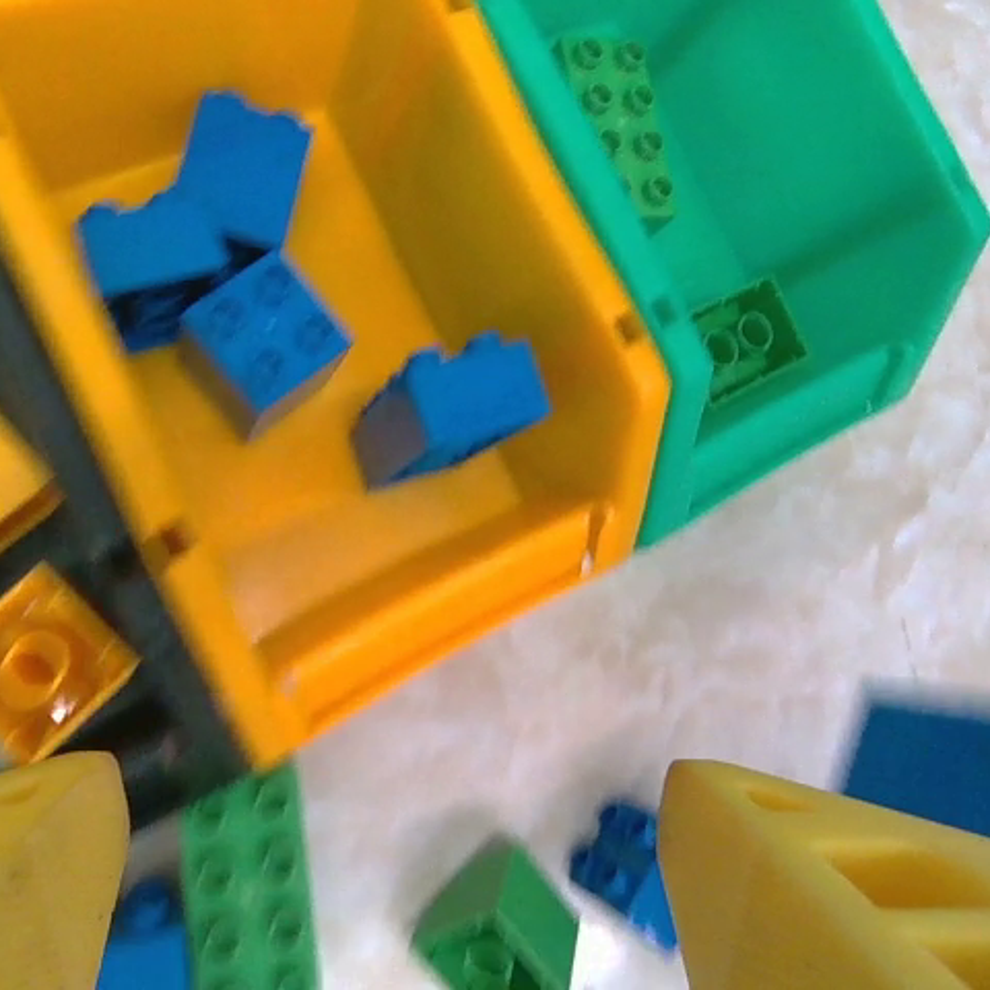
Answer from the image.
For an observer opposite the camera and looking at it, does the blue studded plastic brick near 242,166 appear to the right of the green square lego near 609,77? Answer: yes
Approaching the blue studded plastic brick near 242,166 to sweep it apart from the green square lego near 609,77: come at it from the left or right, in camera terms? Answer: right
